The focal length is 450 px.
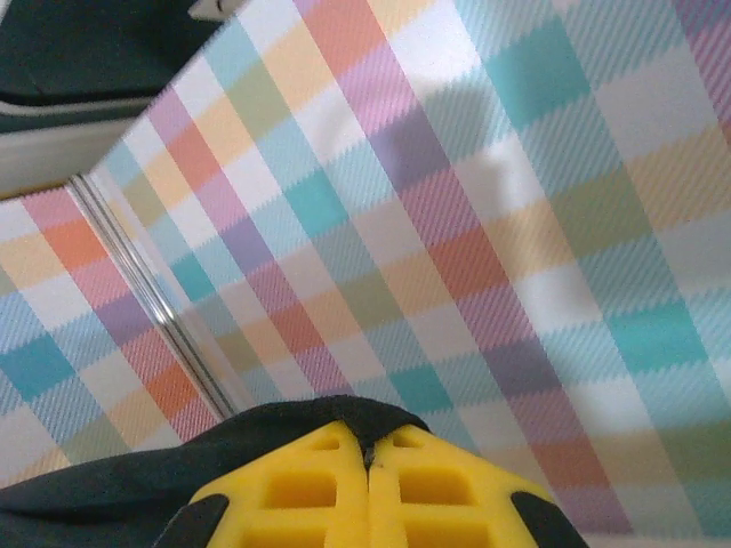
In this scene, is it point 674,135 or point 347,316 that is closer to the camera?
point 674,135

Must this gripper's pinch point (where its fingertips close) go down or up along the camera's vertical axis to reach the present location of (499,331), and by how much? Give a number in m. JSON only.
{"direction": "down", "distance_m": 0.046}

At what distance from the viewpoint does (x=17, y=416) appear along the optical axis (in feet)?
2.359

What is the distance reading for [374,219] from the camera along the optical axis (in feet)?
2.186

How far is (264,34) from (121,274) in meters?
0.571

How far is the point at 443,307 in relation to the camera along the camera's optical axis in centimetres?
67.2

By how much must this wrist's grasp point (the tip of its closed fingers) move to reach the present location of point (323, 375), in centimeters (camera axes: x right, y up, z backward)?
(-7.0, -15.2, -75.0)

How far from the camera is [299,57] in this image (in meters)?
0.615

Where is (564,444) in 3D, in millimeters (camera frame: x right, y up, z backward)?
(306, -253, -665)

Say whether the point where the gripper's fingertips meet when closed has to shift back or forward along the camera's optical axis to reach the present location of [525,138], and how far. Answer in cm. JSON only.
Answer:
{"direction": "forward", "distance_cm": 44.0}

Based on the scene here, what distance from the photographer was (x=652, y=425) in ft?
1.953

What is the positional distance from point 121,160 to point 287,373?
1.714ft

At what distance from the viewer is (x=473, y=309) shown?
0.652 metres

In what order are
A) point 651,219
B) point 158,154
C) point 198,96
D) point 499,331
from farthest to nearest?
point 158,154 → point 198,96 → point 499,331 → point 651,219

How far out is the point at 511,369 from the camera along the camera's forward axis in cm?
66.0

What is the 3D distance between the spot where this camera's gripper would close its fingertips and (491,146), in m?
0.526

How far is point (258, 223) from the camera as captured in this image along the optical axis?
76.5 centimetres

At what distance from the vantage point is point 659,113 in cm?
46.8

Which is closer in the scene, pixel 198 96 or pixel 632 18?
pixel 632 18

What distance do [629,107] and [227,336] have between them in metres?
0.782

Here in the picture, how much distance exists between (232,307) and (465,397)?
47.2cm

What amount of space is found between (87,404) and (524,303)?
30.02 inches

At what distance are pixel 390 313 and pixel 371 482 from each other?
65.7 centimetres

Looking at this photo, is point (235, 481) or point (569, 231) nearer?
point (235, 481)

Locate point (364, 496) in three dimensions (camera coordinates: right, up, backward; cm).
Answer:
(0.1, -3.1, -6.3)

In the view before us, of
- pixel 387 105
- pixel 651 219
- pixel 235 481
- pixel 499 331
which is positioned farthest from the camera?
pixel 499 331

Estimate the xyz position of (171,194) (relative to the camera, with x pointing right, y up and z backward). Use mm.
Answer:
(-349, 150, -828)
